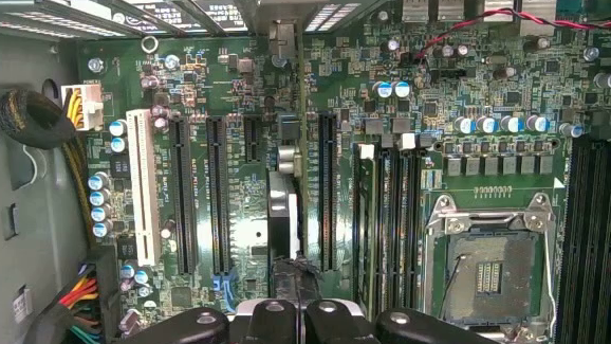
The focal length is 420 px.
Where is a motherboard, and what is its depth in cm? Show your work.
Position in the image: (422, 165)
Endpoints: (88, 160), (567, 181)
Apparent size = √((567 - 88)² + (181 - 160)²) = 479 px
True size ≈ 27.2 cm
Depth = focal length · true size / apparent size = 420 · 27.2 / 479 = 23.8 cm
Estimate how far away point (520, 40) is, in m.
0.224
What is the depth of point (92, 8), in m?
0.143
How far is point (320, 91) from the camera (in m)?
0.228
